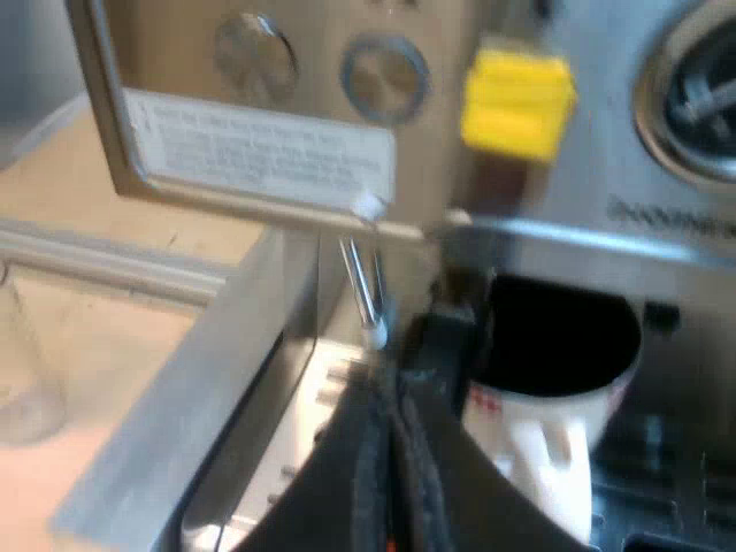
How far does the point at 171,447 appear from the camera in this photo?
1.127 feet

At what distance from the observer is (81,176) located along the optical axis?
2.082ft

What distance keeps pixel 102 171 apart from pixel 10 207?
8.3 cm

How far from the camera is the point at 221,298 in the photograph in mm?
428

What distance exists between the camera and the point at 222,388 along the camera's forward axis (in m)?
0.373

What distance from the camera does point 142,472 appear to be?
1.093ft

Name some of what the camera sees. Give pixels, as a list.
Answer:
- mug (543, 444)
- espresso machine (574, 230)

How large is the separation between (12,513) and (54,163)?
37.4 cm

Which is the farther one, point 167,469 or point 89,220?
point 89,220

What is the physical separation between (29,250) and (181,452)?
291mm

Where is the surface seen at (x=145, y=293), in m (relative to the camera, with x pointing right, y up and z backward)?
(-0.168, -0.004, -0.509)

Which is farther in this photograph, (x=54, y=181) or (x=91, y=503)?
(x=54, y=181)

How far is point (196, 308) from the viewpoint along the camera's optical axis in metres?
0.499

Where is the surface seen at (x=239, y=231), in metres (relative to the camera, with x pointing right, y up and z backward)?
(-0.113, 0.046, -0.572)

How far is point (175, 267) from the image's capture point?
533mm

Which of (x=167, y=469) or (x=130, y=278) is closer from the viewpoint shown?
(x=167, y=469)

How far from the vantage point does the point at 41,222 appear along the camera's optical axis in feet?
1.899

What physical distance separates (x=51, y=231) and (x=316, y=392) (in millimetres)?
289
